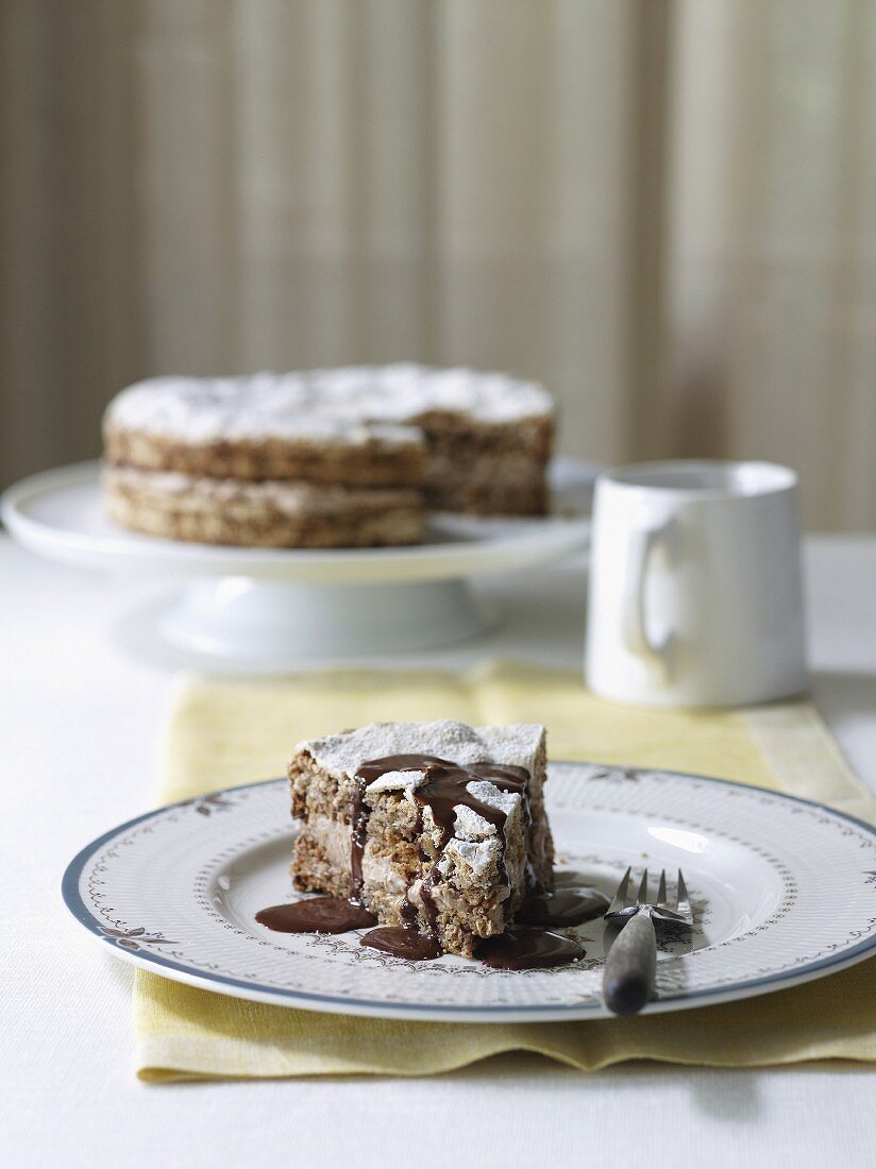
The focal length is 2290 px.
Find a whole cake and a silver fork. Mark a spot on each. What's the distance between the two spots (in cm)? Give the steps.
Whole cake: pixel (322, 453), depth ~ 116.4 cm
Silver fork: pixel (639, 939), depth ~ 66.9 cm
Offset in the image plane ~ 20.7 cm
Depth offset = 116.4 - 66.9 = 49.5 cm
Straight-line distance = sqrt(offset in the image plane**2 + depth offset**2) = sqrt(20.7**2 + 49.5**2) = 53.7 cm
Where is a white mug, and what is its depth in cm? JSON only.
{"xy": [695, 585], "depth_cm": 98.9}
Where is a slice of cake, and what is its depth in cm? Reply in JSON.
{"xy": [424, 823], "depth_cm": 72.4}
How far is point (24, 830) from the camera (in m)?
0.850
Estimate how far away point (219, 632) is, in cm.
112.4
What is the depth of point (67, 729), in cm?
97.8
